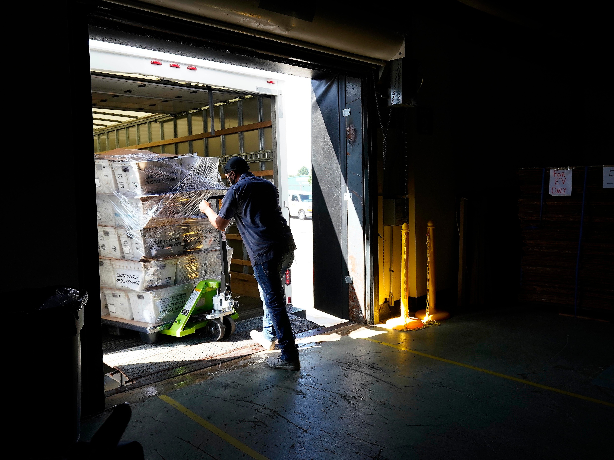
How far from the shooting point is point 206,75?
5.77 metres

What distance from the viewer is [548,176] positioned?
21.5 feet

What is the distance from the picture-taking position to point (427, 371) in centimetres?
454

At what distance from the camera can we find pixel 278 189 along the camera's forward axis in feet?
21.4

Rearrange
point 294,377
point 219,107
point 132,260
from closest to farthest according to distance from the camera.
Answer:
point 294,377
point 132,260
point 219,107

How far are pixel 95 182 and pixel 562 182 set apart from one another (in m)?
5.84

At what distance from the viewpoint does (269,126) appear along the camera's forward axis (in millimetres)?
6605

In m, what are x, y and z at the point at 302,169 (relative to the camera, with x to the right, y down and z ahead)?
(-0.36, -5.00, 38.88)

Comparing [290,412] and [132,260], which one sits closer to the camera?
[290,412]

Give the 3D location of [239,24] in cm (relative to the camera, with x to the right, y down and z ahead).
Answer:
(-60, -183, 418)

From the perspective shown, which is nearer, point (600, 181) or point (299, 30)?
point (299, 30)

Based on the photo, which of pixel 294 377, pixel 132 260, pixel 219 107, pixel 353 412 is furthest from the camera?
pixel 219 107

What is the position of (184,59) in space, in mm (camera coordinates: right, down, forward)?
(-1461, -2033, 5605)

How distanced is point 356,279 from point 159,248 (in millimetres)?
2514

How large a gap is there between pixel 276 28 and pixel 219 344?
3491 mm

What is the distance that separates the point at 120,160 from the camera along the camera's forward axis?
5488mm

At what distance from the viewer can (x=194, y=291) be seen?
568cm

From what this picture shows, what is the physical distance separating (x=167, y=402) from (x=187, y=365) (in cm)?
87

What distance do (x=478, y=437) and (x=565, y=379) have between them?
1.52m

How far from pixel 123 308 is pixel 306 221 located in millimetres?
17431

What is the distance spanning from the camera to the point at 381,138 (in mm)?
6090

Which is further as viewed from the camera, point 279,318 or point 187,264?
point 187,264

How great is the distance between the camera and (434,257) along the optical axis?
21.5 ft
